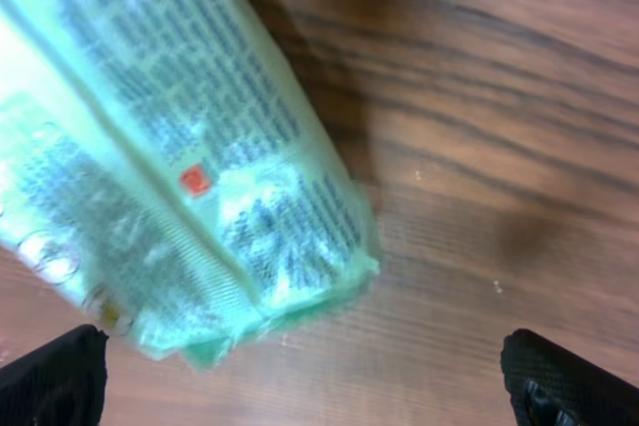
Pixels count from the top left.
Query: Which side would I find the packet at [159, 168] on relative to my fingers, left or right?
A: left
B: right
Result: A
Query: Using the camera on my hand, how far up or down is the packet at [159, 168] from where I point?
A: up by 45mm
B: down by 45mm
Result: A
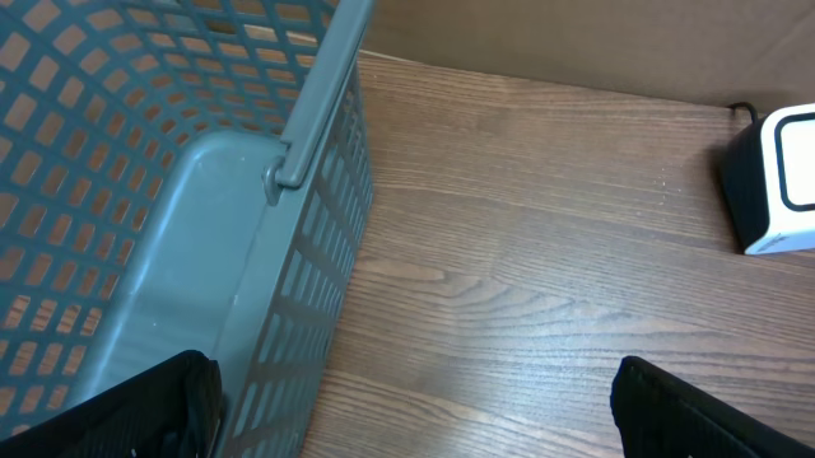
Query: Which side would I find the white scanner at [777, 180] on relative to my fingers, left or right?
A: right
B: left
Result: A
